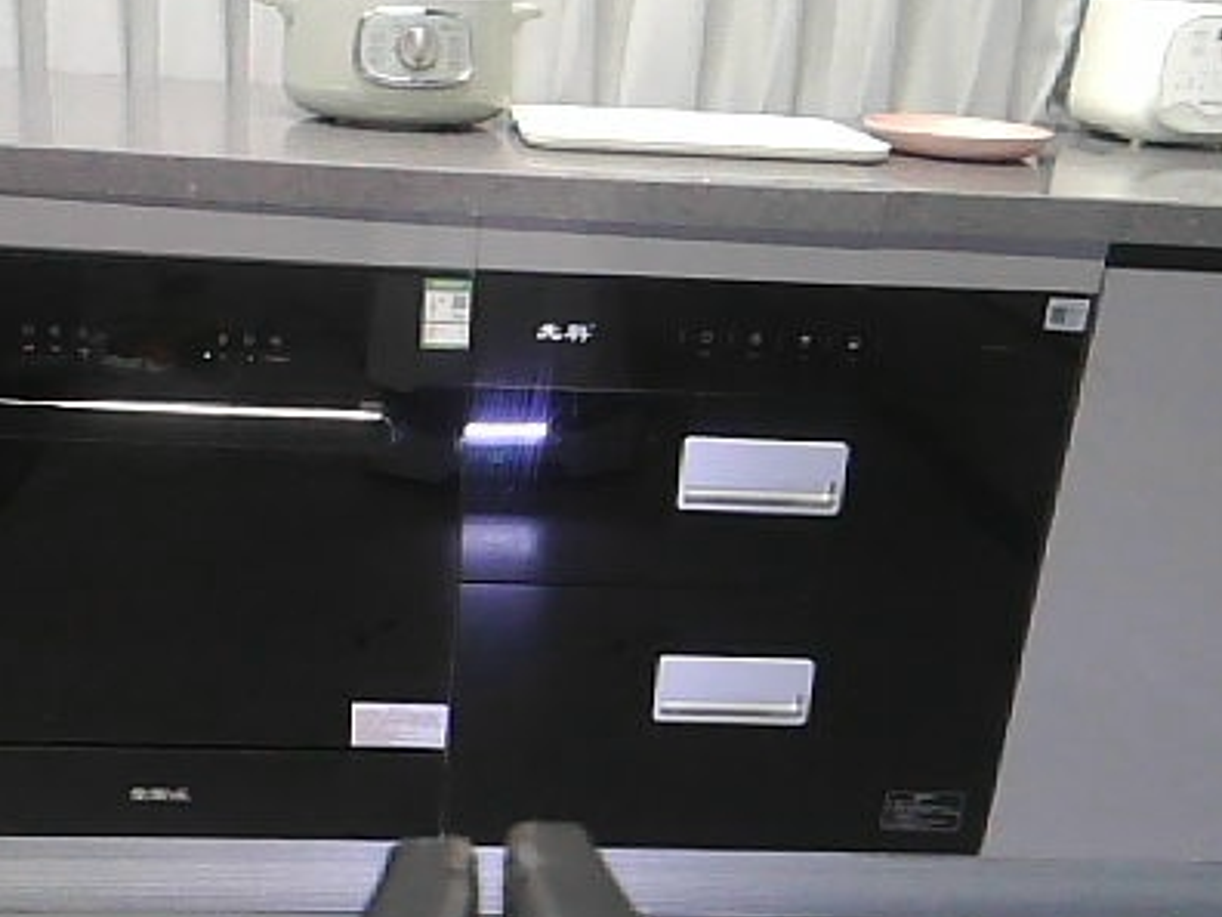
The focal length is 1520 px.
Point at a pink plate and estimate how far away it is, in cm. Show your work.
Location: (961, 137)
Edge pixels: (868, 131), (1043, 142)
Span in pixels = sqrt((1043 - 868)**2 + (142 - 131)**2) = 175 px
Real span ~ 17.8 cm
Distance from the camera = focal length * real span / span in pixels = 1520 * 17.8 / 175 = 154.6 cm
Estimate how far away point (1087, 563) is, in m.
1.554
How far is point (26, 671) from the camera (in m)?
1.528
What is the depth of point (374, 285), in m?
1.400
